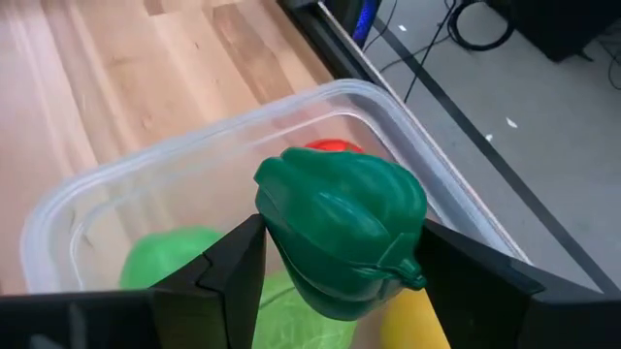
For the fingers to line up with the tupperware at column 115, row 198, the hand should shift 0.093m left.
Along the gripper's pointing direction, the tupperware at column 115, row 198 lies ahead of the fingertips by 0.026m.
